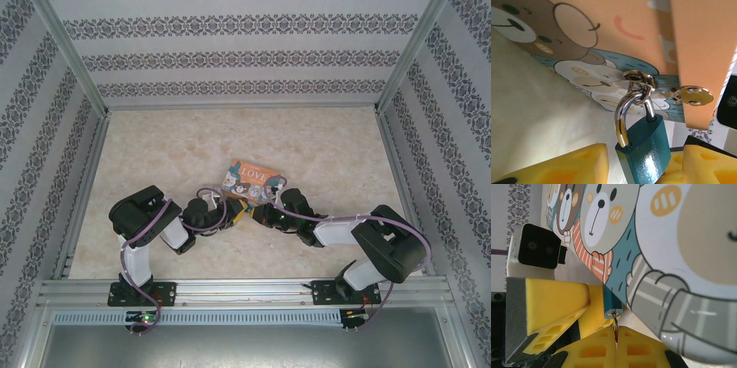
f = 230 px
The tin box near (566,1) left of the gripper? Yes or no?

Yes.

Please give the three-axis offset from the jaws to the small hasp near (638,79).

Head 0.3 cm to the left, 3.2 cm up and 0.7 cm forward.

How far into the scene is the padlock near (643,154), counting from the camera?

About 9.5 cm from the camera.

